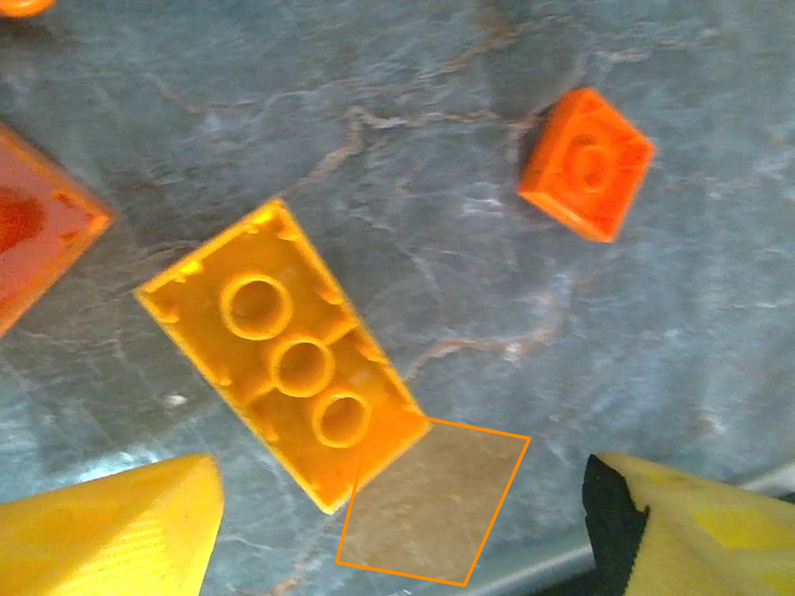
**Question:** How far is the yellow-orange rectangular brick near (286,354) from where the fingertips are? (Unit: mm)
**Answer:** ~38 millimeters

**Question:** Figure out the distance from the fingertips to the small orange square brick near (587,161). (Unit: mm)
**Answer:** ~102 millimeters

